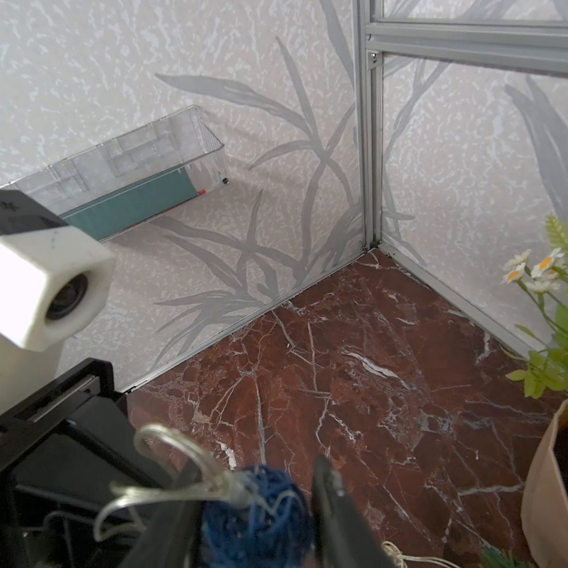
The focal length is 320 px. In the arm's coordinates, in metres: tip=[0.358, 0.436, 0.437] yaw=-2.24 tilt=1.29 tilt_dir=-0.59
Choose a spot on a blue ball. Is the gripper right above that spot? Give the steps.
Blue ball: pixel (256, 511)
Spot straight below the gripper: (256, 468)
Gap right in the picture ≈ 0.003 m
Gap up in the picture ≈ -0.013 m
Picture right, in the arm's axes = (cos(yaw), sin(yaw)) = (cos(-2.24), sin(-2.24)) = (-0.620, -0.784)
Picture up, in the arm's axes = (-sin(yaw), cos(yaw)) = (0.784, -0.620)
Move = gap right × picture right + gap up × picture up = 0.003 × (-0.620, -0.784) + (-0.013) × (0.784, -0.620) = (-0.012, 0.006) m
Target = tip + move = (0.358, 0.436) + (-0.012, 0.006) = (0.346, 0.442) m
Distance to move = √((-0.012)² + 0.006²) = 0.013 m
Lined up (within 0.02 m)? 0.013 < 0.02, so yes
